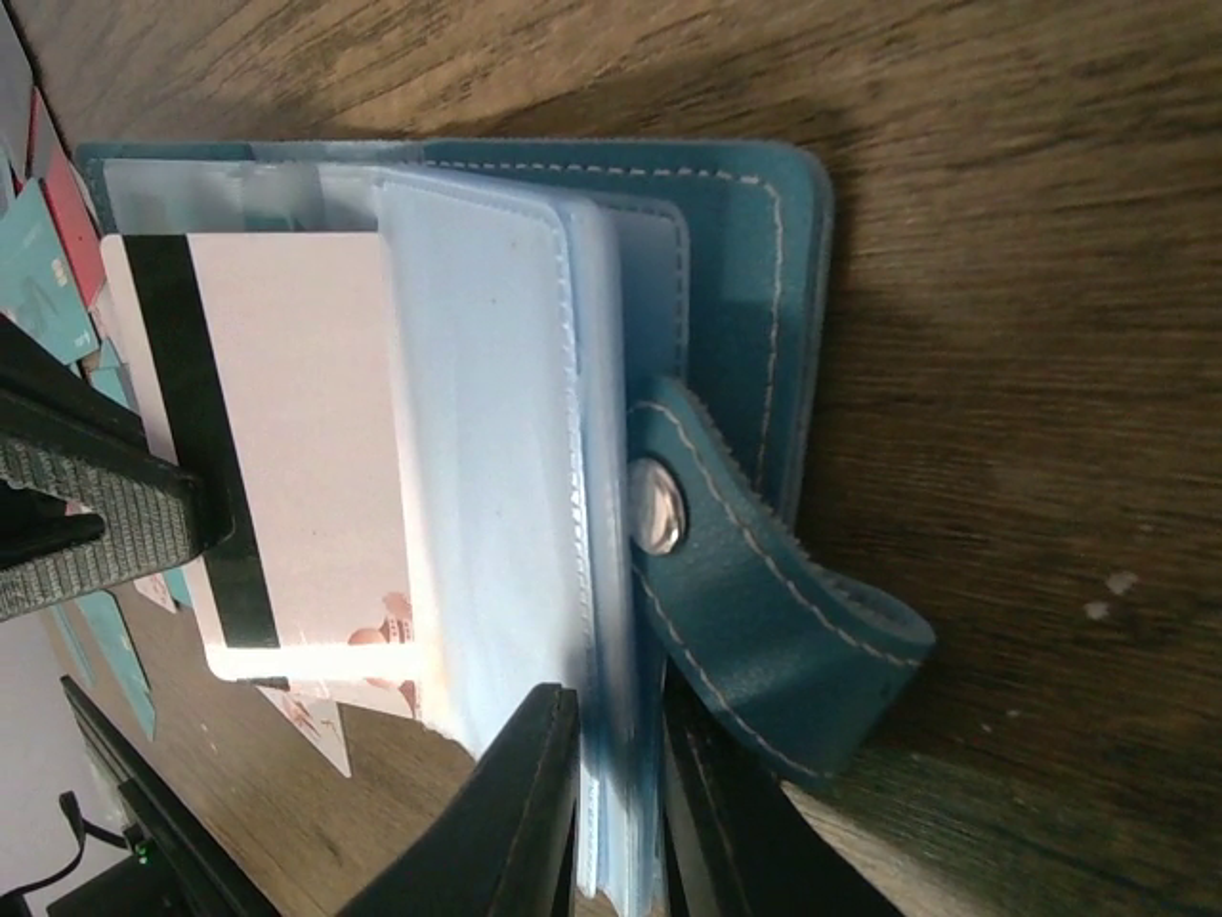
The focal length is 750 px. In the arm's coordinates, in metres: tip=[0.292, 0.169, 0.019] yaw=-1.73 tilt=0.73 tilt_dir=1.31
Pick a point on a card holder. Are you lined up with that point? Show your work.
Card holder: pixel (764, 268)
Spot straight below the gripper: (619, 727)
Error right in the image ≈ 0.014 m
Error up in the image ≈ 0.058 m
Image right, in the arm's axes = (cos(yaw), sin(yaw)) = (cos(-1.73), sin(-1.73)) = (-0.159, -0.987)
Image up, in the arm's axes = (-sin(yaw), cos(yaw)) = (0.987, -0.159)
Move = error right × image right + error up × image up = 0.014 × (-0.159, -0.987) + 0.058 × (0.987, -0.159) = (0.055, -0.023) m
New position = tip + move = (0.292, 0.169) + (0.055, -0.023) = (0.347, 0.146) m
Distance to move = √(0.055² + (-0.023)²) = 0.060 m
Lined up (within 0.02 m)? 0.060 ≥ 0.02, so no
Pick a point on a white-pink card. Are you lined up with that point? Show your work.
White-pink card: pixel (306, 421)
Spot straight below the gripper: (619, 727)
Error right in the image ≈ -0.061 m
Error up in the image ≈ 0.030 m
Image right, in the arm's axes = (cos(yaw), sin(yaw)) = (cos(-1.73), sin(-1.73)) = (-0.159, -0.987)
Image up, in the arm's axes = (-sin(yaw), cos(yaw)) = (0.987, -0.159)
Move = error right × image right + error up × image up = -0.061 × (-0.159, -0.987) + 0.030 × (0.987, -0.159) = (0.039, 0.055) m
New position = tip + move = (0.292, 0.169) + (0.039, 0.055) = (0.331, 0.224) m
Distance to move = √(0.039² + 0.055²) = 0.067 m
Lined up (within 0.02 m)? 0.067 ≥ 0.02, so no
